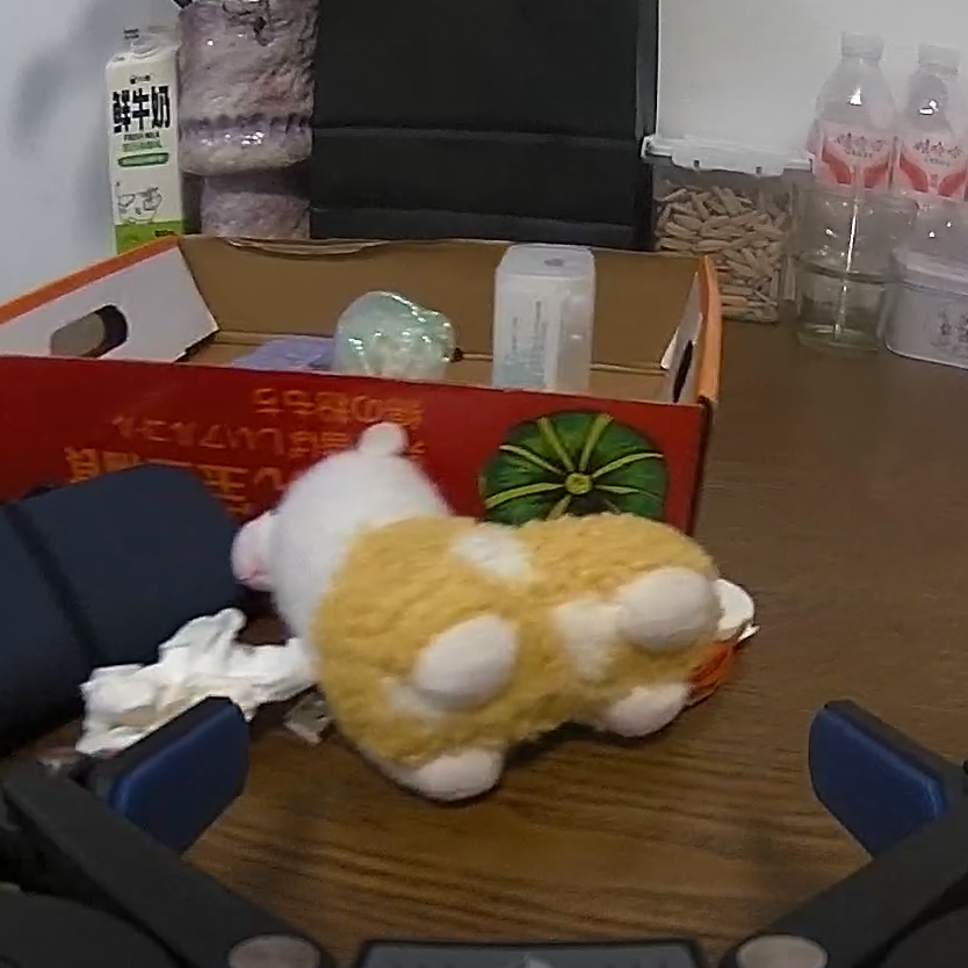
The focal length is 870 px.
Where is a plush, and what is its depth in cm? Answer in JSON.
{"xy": [508, 616], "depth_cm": 19.1}
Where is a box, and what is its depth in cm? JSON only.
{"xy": [316, 442], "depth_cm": 28.0}
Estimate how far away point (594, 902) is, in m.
0.182
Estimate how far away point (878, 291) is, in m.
0.549
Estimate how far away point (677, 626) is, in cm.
20.2
